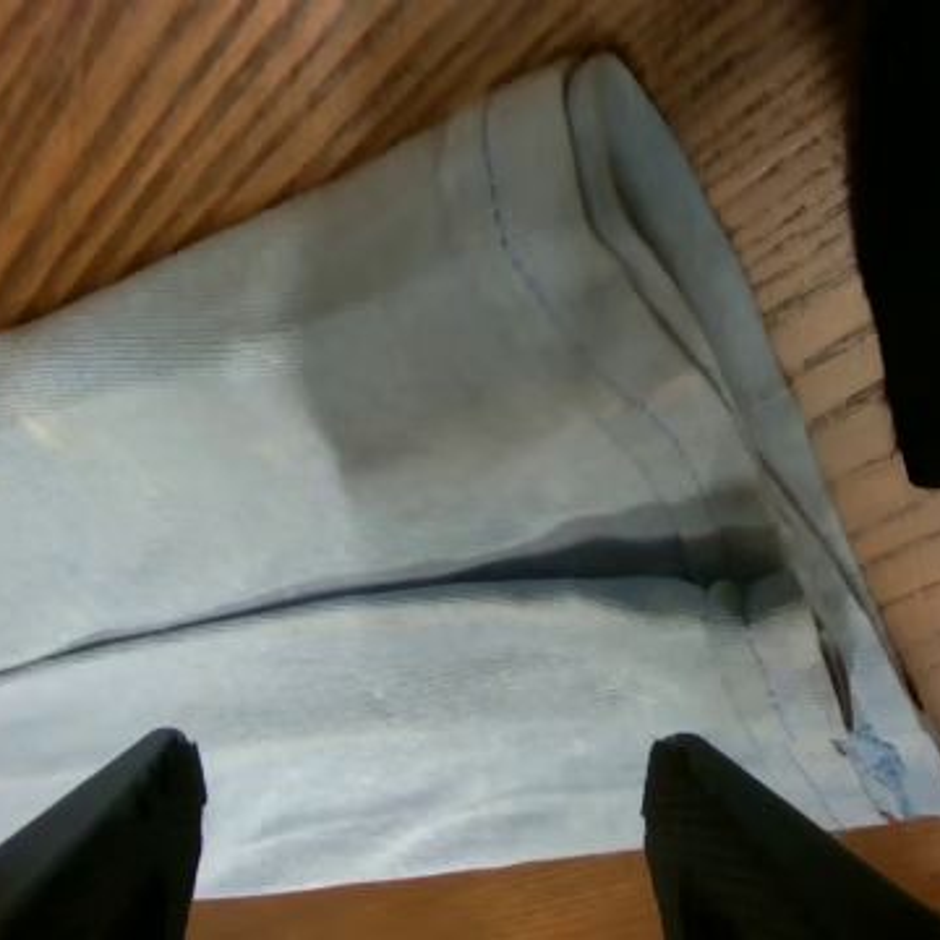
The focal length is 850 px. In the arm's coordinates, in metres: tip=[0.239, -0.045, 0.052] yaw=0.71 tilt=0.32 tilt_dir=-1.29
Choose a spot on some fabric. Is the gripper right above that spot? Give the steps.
Fabric: pixel (361, 507)
Spot straight below the gripper: (471, 450)
Error right in the image ~ -0.019 m
Error up in the image ~ -0.016 m
Image right, in the arm's axes = (cos(yaw), sin(yaw)) = (cos(0.71), sin(0.71)) = (0.758, 0.652)
Image up, in the arm's axes = (-sin(yaw), cos(yaw)) = (-0.652, 0.758)
Move = error right * image right + error up * image up = -0.019 * (0.758, 0.652) + (-0.016) * (-0.652, 0.758) = (-0.004, -0.025) m
Goal = tip + move = (0.239, -0.045) + (-0.004, -0.025) = (0.235, -0.070) m
Distance to move = sqrt((-0.004)**2 + (-0.025)**2) = 0.025 m
Lined up (within 0.02 m)? 0.025 >= 0.02, so no
